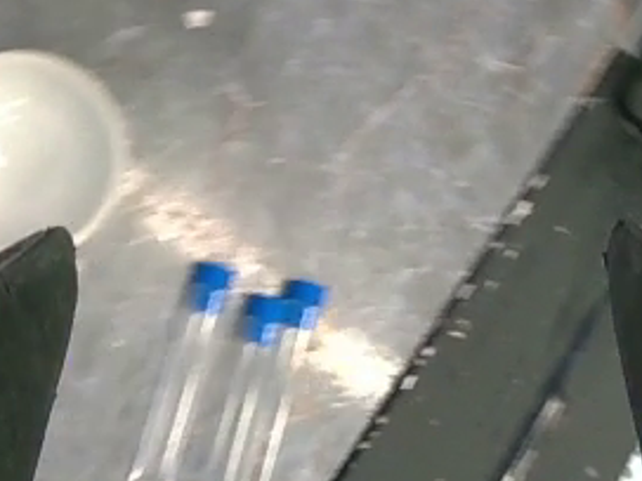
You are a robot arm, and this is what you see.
> the depth at the surface at 331,218 (centimetres)? Digits only.
35.6
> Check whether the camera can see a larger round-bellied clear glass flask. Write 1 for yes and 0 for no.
0
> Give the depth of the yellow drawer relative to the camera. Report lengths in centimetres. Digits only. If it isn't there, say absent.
absent
> Say the depth of the white round dish. Report lengths in centimetres. Digits only. If it isn't there, say absent.
29.2
